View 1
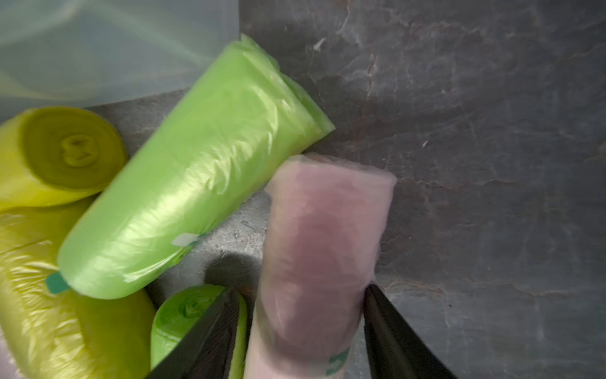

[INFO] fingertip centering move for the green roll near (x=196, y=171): 44mm to the left and 52mm up.
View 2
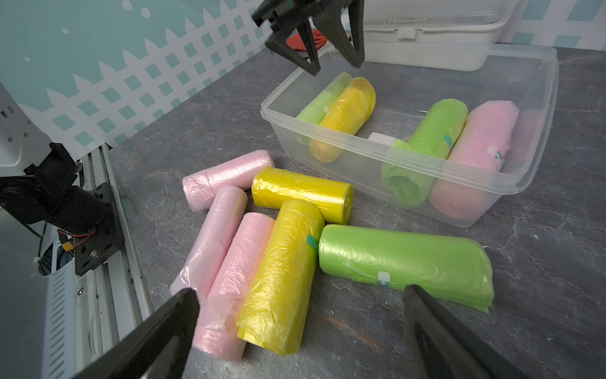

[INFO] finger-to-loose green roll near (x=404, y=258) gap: 135mm.
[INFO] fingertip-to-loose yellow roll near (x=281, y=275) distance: 109mm.
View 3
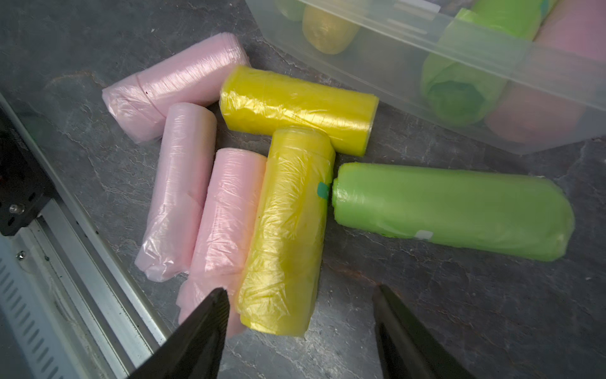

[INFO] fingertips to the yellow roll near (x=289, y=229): 56mm.
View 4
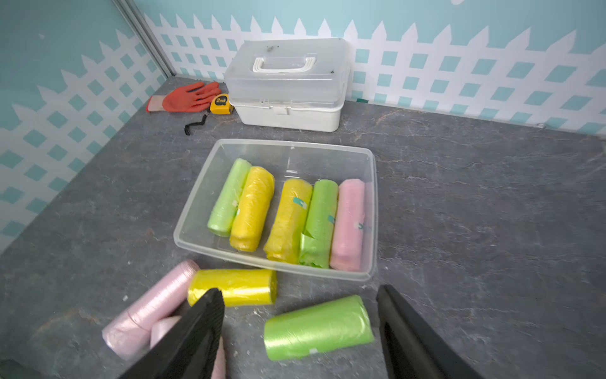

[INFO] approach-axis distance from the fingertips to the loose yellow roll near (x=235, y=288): 155mm.
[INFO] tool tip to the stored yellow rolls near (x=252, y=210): 295mm.
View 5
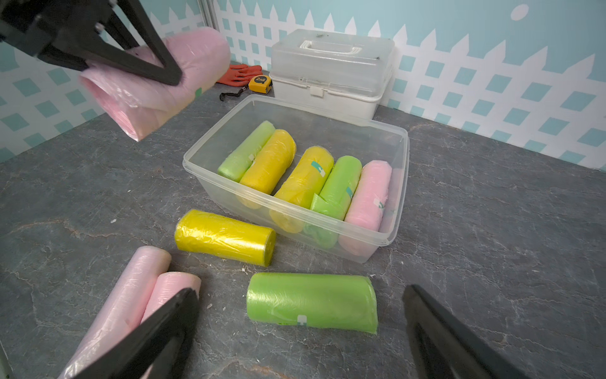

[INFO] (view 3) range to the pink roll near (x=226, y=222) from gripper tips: 92mm.
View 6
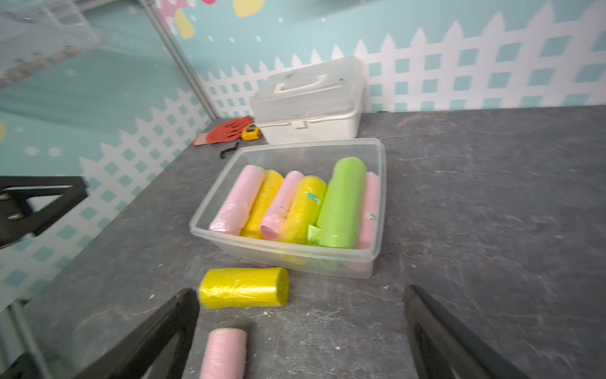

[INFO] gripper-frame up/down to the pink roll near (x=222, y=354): 206mm down.
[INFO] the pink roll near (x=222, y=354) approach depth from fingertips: 84mm.
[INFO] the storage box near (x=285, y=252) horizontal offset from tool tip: 19mm to the left.
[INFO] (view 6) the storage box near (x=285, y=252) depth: 273mm.
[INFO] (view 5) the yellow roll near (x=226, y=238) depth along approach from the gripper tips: 153mm.
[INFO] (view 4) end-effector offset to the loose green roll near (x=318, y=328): 25mm to the right, 200mm down and 111mm forward.
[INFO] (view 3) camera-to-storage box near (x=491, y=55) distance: 108mm.
